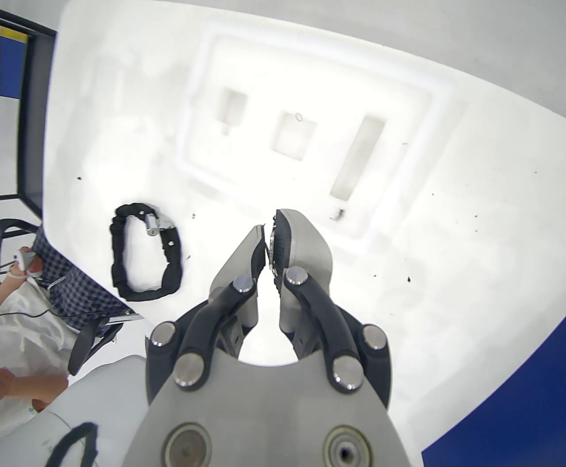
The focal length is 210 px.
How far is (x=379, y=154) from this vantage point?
238mm

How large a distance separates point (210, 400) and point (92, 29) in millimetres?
609

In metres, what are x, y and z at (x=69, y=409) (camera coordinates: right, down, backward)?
(-0.377, 0.345, -0.337)

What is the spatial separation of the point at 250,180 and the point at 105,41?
0.390 metres

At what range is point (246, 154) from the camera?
0.290m

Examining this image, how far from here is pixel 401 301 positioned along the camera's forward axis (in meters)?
0.290

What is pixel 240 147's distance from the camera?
29.1cm

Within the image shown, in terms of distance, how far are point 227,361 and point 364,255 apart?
0.273 meters

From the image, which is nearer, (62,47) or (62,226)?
(62,47)

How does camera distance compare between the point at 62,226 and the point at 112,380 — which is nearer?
the point at 112,380

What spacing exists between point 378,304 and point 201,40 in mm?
448

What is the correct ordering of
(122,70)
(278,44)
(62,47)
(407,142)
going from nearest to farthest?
(407,142)
(278,44)
(122,70)
(62,47)

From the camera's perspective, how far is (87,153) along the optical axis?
43.2 cm

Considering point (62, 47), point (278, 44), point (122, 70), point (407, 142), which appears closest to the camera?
point (407, 142)

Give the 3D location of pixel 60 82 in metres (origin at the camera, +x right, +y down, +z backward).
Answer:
(-0.470, -0.306, -0.419)

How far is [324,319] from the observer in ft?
0.231

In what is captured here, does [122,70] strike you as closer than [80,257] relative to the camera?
Yes

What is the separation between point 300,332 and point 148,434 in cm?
5.5

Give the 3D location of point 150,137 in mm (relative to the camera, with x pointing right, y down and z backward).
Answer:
(-224, -153, -370)

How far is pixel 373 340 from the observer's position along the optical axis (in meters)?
0.069

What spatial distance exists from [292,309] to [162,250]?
0.405m

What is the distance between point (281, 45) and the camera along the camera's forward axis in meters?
0.245

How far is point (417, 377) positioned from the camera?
0.989 ft
